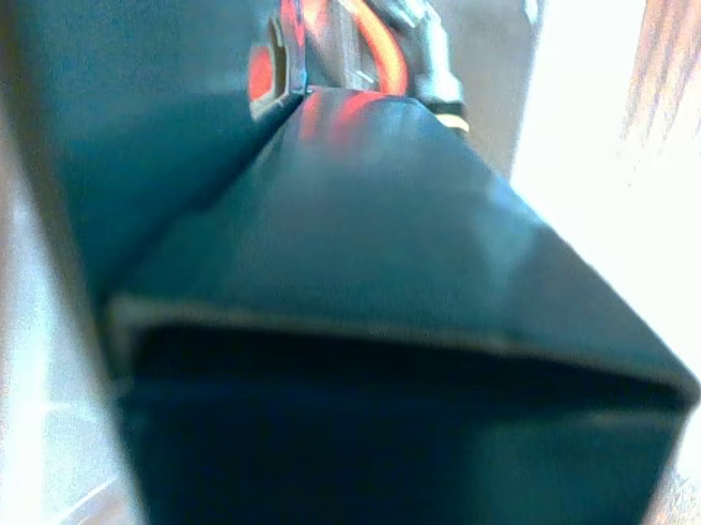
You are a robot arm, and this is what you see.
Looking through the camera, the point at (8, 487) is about 12in away.
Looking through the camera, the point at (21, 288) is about 11in away.
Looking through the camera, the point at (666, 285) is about 9in away.
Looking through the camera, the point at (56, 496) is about 12in away.
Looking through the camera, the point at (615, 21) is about 8in away.
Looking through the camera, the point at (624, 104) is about 8in away.
